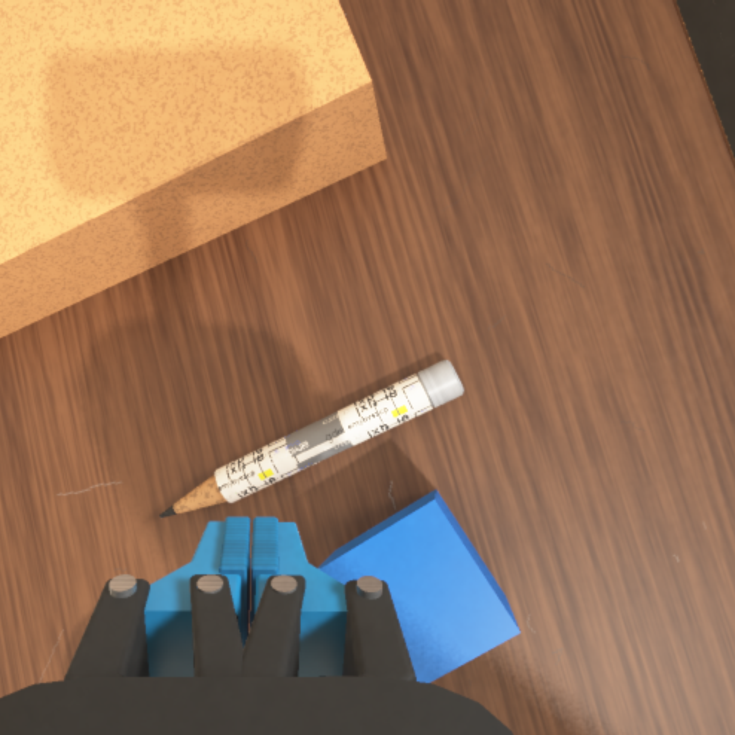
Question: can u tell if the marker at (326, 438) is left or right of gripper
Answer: right

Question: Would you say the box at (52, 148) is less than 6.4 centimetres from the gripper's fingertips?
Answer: no

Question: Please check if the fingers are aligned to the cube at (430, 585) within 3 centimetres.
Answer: no

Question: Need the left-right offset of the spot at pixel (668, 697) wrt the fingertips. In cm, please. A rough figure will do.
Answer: right by 13

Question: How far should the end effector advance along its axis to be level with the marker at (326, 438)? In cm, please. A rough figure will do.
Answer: 9

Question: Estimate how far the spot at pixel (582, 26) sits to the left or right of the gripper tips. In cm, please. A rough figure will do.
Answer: right by 12

